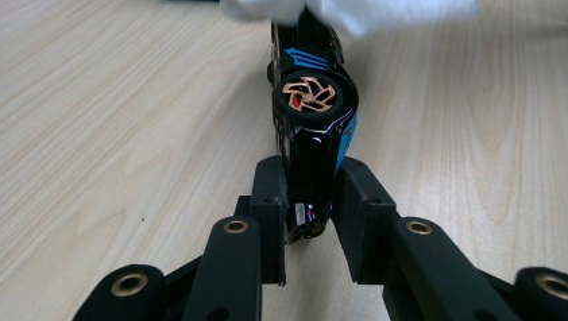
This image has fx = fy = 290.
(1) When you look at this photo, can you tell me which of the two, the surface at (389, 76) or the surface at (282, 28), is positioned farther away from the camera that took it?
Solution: the surface at (389, 76)
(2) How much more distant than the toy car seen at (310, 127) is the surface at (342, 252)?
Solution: 5 cm
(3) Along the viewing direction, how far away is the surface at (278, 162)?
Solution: 10 cm
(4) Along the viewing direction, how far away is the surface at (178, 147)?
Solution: 17 cm
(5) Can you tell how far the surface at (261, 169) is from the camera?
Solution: 9 cm
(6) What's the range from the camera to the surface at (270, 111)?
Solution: 18 cm
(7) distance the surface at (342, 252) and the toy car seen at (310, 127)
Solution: 7 cm
